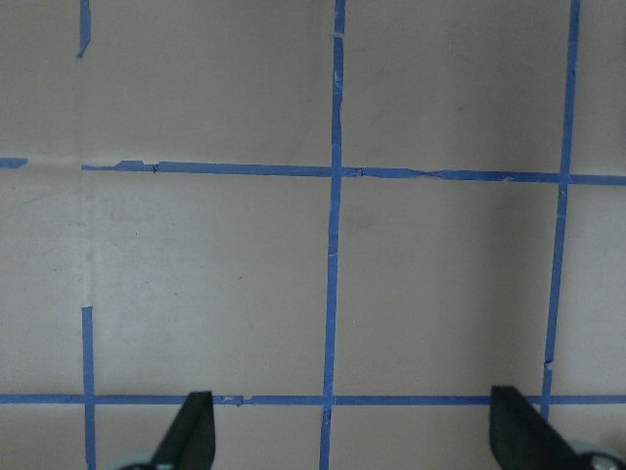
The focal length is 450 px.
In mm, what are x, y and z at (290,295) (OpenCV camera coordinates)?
(-25, 62, 469)

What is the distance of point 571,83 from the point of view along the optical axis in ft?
1.519

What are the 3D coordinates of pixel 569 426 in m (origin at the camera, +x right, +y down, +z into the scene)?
(0.281, 0.211, 0.499)

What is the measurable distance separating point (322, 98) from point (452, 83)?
13.2 centimetres

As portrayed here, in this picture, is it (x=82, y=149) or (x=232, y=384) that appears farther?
(x=232, y=384)

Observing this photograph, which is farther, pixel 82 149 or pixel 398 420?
pixel 398 420

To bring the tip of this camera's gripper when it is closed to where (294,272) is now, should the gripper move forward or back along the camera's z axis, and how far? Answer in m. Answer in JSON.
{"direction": "forward", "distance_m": 0.307}

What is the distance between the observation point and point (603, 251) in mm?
482

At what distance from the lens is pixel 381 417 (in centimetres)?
48.7

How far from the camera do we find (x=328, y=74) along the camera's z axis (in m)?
0.450

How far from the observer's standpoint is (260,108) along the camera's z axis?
0.450 meters

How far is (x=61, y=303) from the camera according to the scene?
18.02 inches

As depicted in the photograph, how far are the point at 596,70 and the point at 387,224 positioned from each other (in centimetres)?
26.5

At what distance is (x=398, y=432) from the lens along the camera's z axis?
48.9 centimetres

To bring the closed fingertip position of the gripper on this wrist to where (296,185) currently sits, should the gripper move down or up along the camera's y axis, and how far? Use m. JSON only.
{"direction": "up", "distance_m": 0.108}

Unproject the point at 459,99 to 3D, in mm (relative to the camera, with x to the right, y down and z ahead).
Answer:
(145, -137, 459)

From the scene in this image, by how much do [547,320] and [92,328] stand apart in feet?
1.559

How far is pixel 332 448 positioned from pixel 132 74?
434 mm

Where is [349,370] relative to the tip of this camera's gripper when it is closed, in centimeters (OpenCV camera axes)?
(2.5, 8.5, 32.0)

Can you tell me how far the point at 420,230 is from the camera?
470mm

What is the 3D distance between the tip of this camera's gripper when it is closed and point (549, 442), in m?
0.068

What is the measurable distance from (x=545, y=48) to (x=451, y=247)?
221 mm

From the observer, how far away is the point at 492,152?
46.6 cm

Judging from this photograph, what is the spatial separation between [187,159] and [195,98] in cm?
5.9
